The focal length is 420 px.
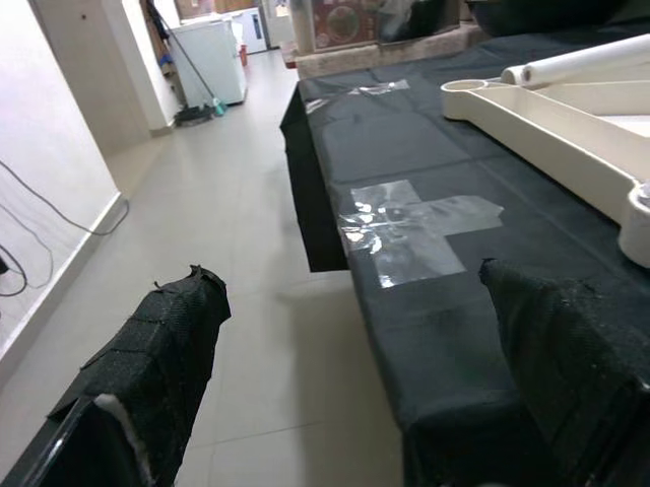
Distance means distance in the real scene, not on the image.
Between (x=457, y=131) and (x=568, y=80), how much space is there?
13.5 cm

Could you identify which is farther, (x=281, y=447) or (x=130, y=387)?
(x=281, y=447)

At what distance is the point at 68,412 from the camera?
0.189 feet

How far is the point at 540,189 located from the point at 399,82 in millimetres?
453

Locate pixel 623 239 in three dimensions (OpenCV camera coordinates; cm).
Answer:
(18.6, -0.4, 26.8)

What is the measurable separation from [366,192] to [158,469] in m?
0.347

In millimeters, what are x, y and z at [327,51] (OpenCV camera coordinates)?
(-15, -557, 1193)

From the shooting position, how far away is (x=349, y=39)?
1.180 meters

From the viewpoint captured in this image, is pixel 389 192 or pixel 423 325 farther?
pixel 389 192

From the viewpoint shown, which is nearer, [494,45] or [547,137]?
[547,137]

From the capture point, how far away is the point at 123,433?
63 mm

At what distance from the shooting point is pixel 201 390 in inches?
3.53

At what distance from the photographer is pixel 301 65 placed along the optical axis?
3.837 feet

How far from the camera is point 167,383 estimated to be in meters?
0.073

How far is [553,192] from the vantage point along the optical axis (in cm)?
35.3

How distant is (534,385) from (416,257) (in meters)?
0.221

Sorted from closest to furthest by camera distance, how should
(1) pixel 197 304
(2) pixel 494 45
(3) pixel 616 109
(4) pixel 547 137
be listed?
(1) pixel 197 304
(4) pixel 547 137
(3) pixel 616 109
(2) pixel 494 45

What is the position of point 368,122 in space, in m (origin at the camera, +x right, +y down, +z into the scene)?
(0.049, -0.170, 0.577)

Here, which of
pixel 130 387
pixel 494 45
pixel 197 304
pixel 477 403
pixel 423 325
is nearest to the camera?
pixel 130 387

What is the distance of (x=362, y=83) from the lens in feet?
2.547

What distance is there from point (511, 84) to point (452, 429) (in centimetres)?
45.3

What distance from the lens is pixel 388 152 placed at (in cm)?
47.7
